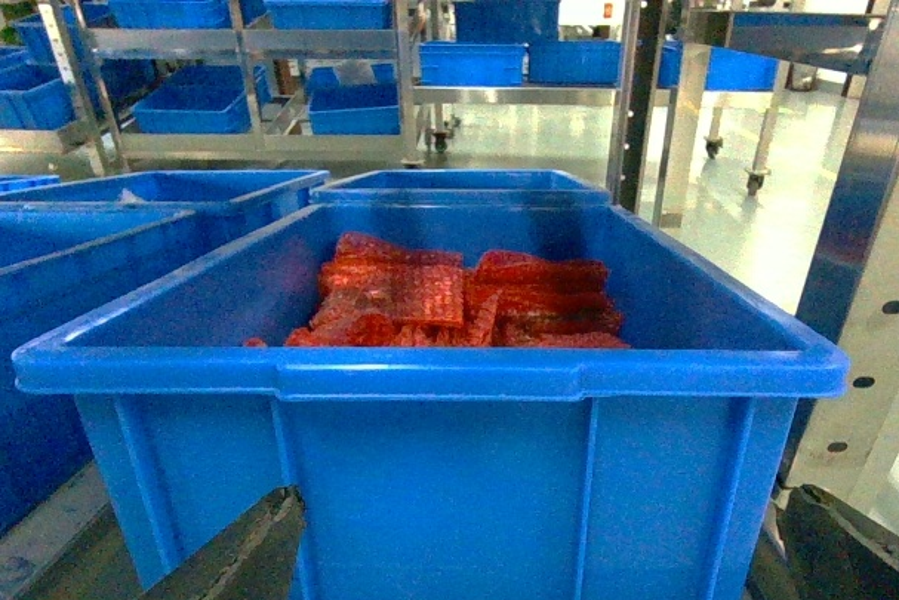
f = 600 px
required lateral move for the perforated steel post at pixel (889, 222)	right
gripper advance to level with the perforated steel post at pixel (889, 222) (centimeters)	22.9
